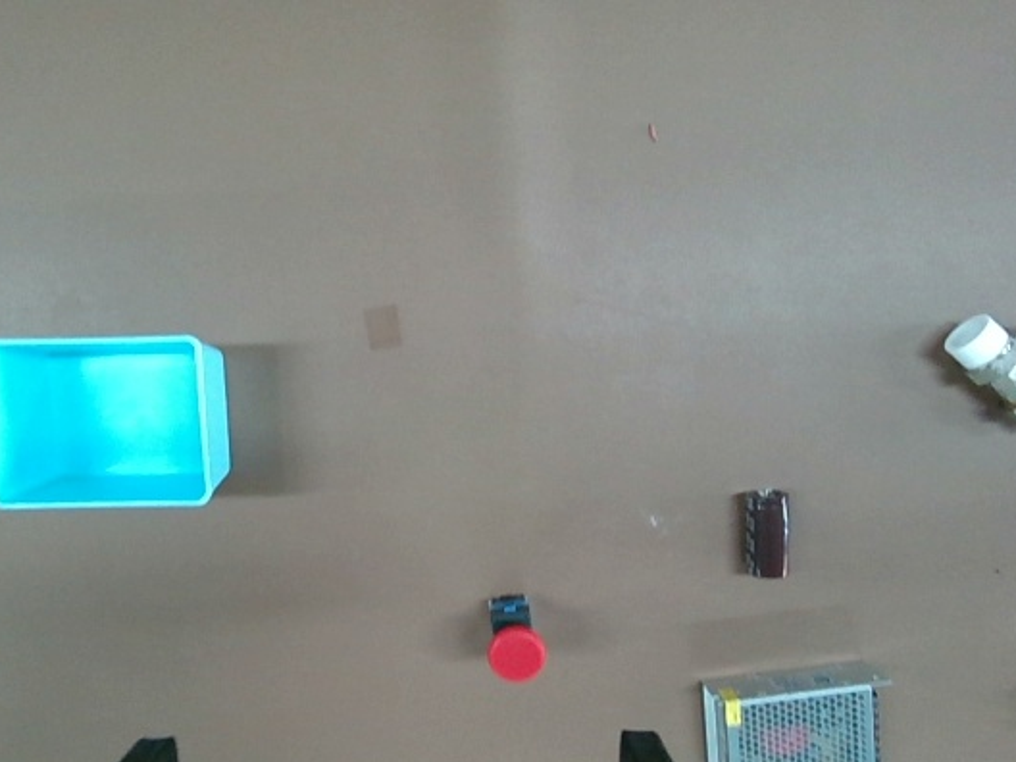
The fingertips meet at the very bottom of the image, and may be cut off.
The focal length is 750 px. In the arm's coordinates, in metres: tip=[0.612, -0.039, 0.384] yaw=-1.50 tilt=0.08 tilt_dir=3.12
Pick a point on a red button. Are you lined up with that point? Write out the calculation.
Red button: at (518, 649)
Going straight down, the gripper lands at: (440, 464)
Gap right in the image ≈ 0.051 m
Gap up in the image ≈ -0.113 m
Image right, in the arm's axes = (cos(yaw), sin(yaw)) = (cos(-1.50), sin(-1.50)) = (0.071, -0.997)
Image up, in the arm's axes = (-sin(yaw), cos(yaw)) = (0.997, 0.071)
Move = gap right × image right + gap up × image up = 0.051 × (0.071, -0.997) + (-0.113) × (0.997, 0.071) = (-0.109, -0.059) m
New position = tip + move = (0.612, -0.039) + (-0.109, -0.059) = (0.503, -0.098) m
Distance to move = √((-0.109)² + (-0.059)²) = 0.124 m
Lined up (within 0.02 m)? 0.124 ≥ 0.02, so no
